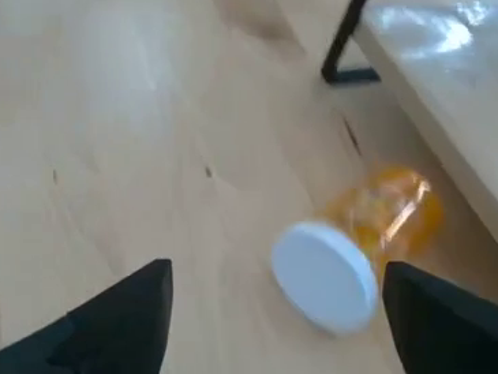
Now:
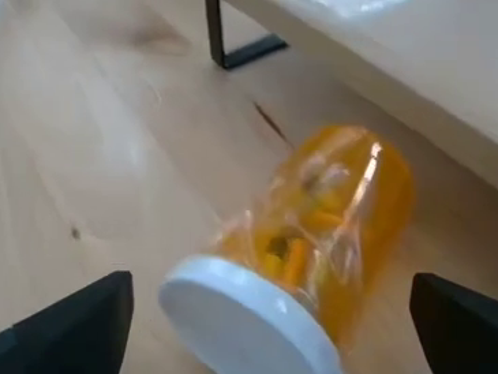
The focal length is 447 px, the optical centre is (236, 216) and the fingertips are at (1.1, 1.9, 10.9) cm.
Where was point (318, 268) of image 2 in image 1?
[382, 252]
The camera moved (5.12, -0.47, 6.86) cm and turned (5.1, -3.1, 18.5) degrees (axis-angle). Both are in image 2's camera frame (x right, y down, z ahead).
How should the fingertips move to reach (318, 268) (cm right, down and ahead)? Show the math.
In image 1: (382, 252)
Lens distortion: small
Without the rotation = (382, 252) rotated by (-5.1, 3.1, -18.5) degrees = (420, 239)
Shift in x = 420 - 318 = 102 px
Pixels from centre = 420 - 236 = 184 px
Depth = (focal length · move right - pixels from centre · move ahead) / shift = (447 · 5.12 - 184 · 6.86) / 102 = (2288.64 - 1262.24) / 102 = 1026.4 / 102 = 10.1 cm
Right of the camera = (x - centre x) · depth / focal length = (318 - 236) · 10.1 / 447 = 1.9 cm
Down from the camera = (y - centre y) · depth / focal length = (268 - 216) · 10.1 / 447 = 1.2 cm
From the fingertips = (right, down, depth) - fingertips = (1.9, 1.2, 10.1) - (1.1, 1.9, 10.9) = (0.8, -0.7, -0.8) cm
Between the fingers? yes
